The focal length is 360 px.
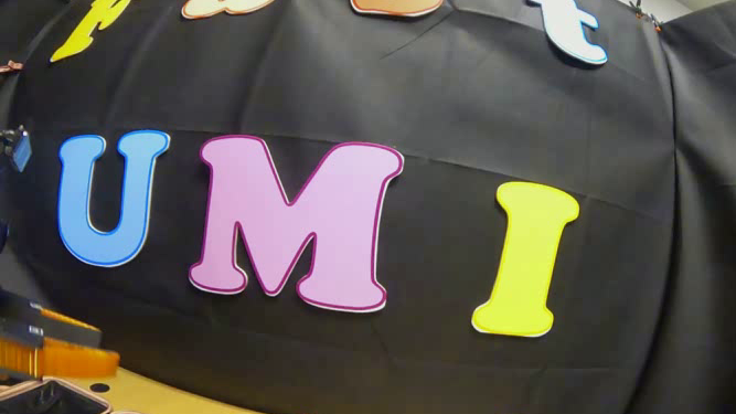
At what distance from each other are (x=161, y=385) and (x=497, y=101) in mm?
1029

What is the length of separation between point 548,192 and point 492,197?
0.110m

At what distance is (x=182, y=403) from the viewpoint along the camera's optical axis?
59.2 centimetres

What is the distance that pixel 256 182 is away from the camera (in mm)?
582

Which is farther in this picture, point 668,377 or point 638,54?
point 638,54

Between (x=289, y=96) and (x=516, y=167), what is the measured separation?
0.430m

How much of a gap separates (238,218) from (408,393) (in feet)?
1.537

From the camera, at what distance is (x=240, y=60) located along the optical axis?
613 millimetres

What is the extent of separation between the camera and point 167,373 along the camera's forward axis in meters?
0.613

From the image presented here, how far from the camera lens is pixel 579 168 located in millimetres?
585

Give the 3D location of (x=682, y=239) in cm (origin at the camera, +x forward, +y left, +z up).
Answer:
(52.9, -66.9, -4.1)

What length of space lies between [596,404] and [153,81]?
123.7 centimetres

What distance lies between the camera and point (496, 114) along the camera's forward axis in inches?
23.60

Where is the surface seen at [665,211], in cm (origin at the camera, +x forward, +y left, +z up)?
(57.1, -64.6, 2.4)

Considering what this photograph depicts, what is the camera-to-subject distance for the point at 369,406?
560 mm

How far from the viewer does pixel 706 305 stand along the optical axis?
426 millimetres

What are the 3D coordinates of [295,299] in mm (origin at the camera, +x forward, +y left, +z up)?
(566, 126, -173)

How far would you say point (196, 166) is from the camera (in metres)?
0.590

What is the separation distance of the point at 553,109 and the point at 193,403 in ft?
3.413
